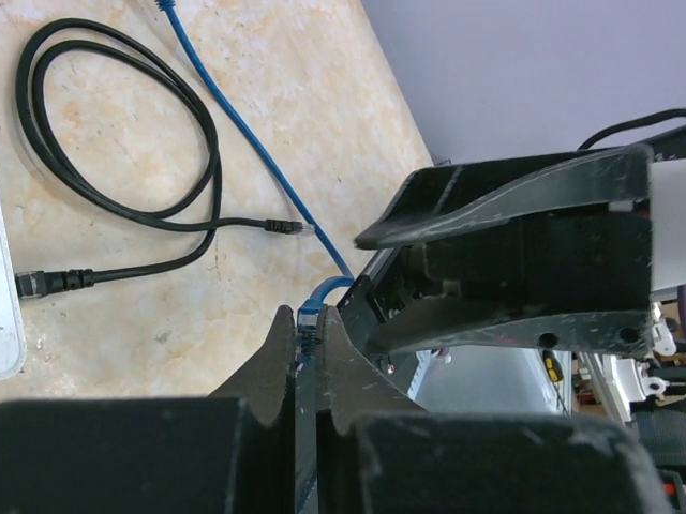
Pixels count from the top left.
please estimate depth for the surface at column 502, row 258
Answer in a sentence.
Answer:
The camera sees the surface at column 502, row 258 at a depth of 23.4 centimetres.
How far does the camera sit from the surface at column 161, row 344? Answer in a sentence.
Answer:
Along the camera's viewing axis, the surface at column 161, row 344 is 25.0 centimetres out.
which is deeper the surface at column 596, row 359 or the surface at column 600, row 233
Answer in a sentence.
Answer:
In this photo, of the surface at column 596, row 359 and the surface at column 600, row 233, the more distant one is the surface at column 596, row 359.
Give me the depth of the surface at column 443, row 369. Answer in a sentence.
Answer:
The distance between the lens and the surface at column 443, row 369 is 53.3 centimetres.
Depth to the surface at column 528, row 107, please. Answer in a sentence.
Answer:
From the lens, the surface at column 528, row 107 is about 68.3 centimetres away.
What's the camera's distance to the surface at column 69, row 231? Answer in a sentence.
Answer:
The z-distance from the camera to the surface at column 69, row 231 is 22.3 centimetres.
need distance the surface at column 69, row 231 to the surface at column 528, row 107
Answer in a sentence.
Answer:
Measured point to point, the surface at column 69, row 231 and the surface at column 528, row 107 are 64.5 centimetres apart.
